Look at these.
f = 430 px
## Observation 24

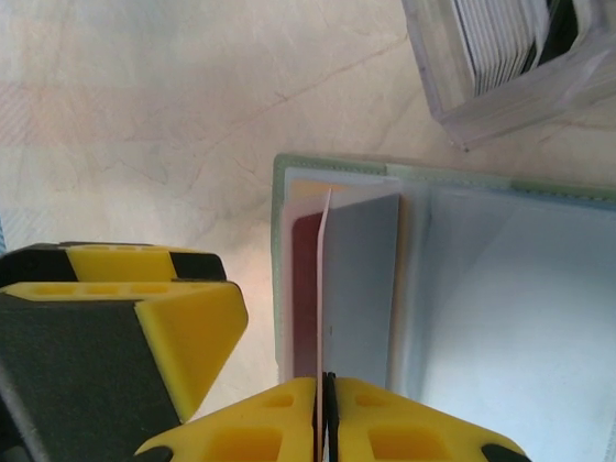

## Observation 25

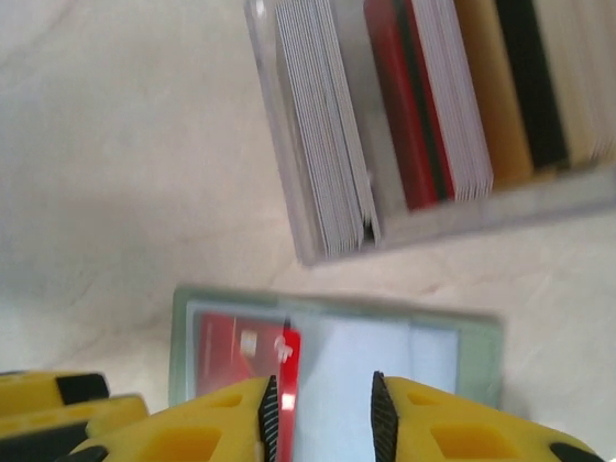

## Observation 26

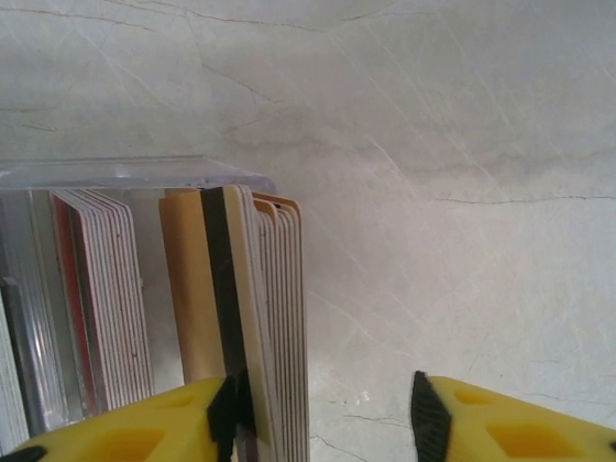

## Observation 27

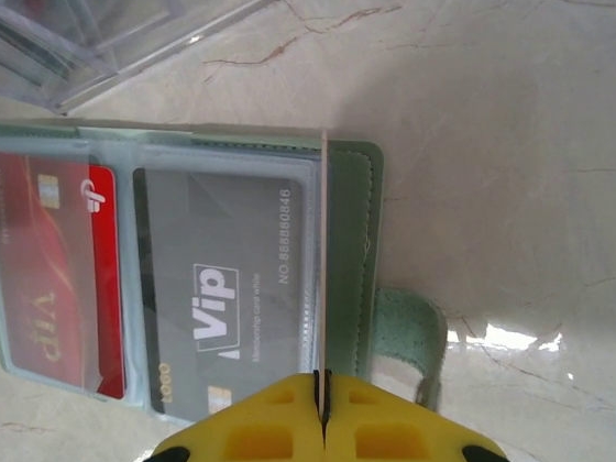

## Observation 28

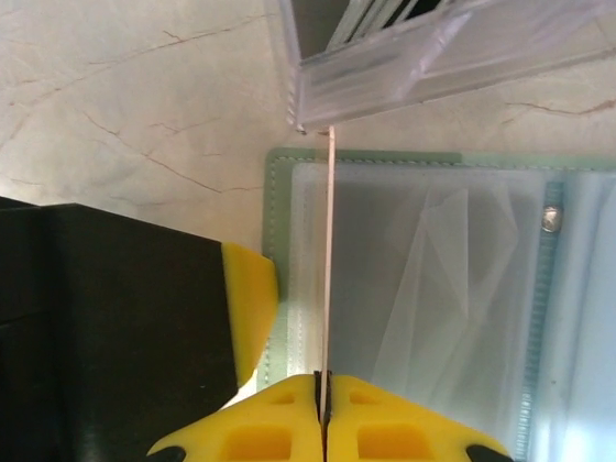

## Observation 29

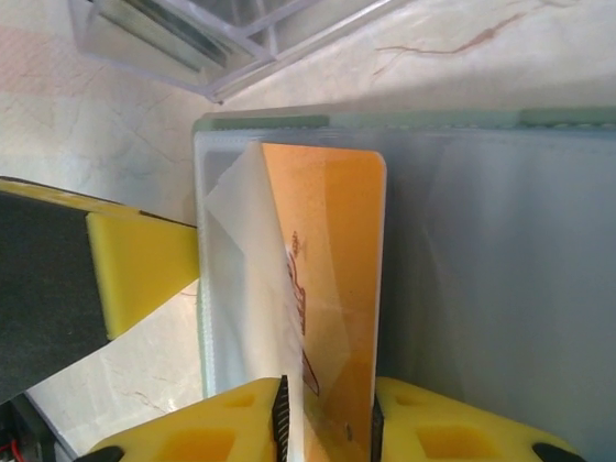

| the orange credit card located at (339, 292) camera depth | 3.2 inches |
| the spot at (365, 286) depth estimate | 3.0 inches |
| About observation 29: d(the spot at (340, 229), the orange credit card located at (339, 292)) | 0.5 inches |
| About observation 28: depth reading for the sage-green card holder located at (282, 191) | 5.4 inches |
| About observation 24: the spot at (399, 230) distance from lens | 6.2 inches |
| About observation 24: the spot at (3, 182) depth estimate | 20.2 inches |
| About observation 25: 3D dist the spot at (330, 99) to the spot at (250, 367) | 5.2 inches |
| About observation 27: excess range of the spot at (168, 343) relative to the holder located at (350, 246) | 0.9 inches |
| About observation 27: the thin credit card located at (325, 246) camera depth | 4.5 inches |
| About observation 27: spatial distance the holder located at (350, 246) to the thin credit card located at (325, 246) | 0.4 inches |
